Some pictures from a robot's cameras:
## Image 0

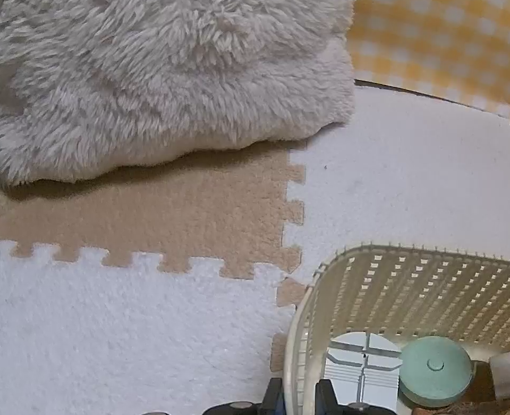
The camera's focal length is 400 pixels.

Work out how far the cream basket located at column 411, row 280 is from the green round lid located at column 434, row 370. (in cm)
7.2 centimetres
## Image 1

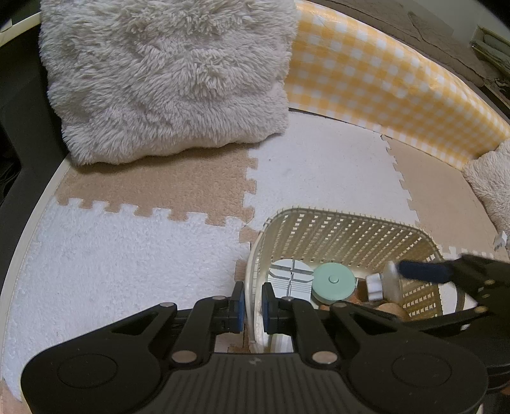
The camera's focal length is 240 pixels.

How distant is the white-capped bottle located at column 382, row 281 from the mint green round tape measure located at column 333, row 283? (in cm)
5.7 centimetres
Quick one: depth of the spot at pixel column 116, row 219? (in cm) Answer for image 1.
26.9 centimetres
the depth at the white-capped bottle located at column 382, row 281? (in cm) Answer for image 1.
23.2 centimetres
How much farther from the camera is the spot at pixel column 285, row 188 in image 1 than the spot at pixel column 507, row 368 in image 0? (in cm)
13.6 centimetres
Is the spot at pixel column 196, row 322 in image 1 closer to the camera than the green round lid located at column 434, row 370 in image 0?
yes
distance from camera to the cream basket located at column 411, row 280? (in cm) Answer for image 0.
19.6 centimetres
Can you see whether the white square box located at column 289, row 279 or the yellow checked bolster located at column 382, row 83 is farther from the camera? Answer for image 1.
the yellow checked bolster
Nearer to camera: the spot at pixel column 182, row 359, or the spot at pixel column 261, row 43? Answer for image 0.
the spot at pixel column 182, row 359
